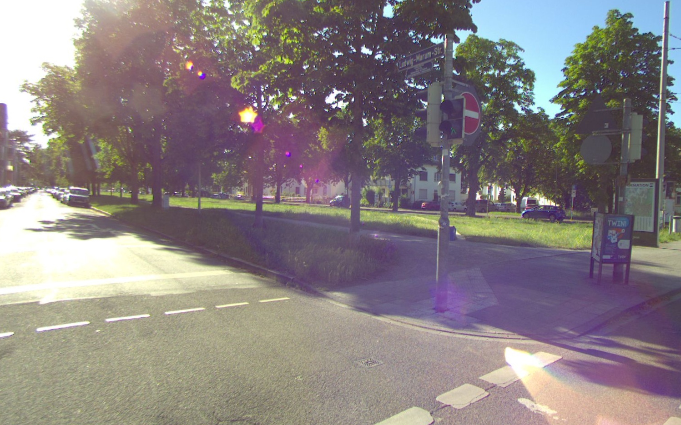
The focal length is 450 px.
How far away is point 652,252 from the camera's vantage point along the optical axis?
42.9ft

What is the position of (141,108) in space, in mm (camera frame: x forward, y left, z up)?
(31015, 13615, 6831)

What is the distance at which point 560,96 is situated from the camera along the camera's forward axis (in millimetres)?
29864

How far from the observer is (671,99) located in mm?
28247

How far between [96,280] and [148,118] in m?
23.6

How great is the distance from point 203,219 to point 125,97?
14.0 m

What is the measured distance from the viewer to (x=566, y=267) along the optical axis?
951cm

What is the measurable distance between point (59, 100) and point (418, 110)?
2940cm

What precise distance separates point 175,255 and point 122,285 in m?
3.93

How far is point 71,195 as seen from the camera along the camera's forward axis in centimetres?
4342

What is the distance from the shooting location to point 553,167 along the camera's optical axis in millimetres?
51480

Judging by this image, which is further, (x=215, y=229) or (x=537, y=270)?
(x=215, y=229)

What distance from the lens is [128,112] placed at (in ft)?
97.3

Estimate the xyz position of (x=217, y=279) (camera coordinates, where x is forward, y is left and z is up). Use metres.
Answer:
(8.35, 2.27, -1.18)

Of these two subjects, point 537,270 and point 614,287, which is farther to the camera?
point 537,270

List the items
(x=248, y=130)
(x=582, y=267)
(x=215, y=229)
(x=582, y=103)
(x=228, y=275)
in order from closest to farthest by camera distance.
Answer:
1. (x=228, y=275)
2. (x=582, y=267)
3. (x=215, y=229)
4. (x=248, y=130)
5. (x=582, y=103)

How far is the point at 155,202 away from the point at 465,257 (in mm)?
28211

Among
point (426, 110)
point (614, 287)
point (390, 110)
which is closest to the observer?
point (426, 110)

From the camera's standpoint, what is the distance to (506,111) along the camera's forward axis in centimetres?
3482

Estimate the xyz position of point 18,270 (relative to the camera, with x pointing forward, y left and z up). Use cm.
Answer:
(860, 605, -105)

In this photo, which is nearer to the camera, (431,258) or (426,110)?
(426,110)

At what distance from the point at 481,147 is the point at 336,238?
2694cm

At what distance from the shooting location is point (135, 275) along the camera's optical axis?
27.8 ft
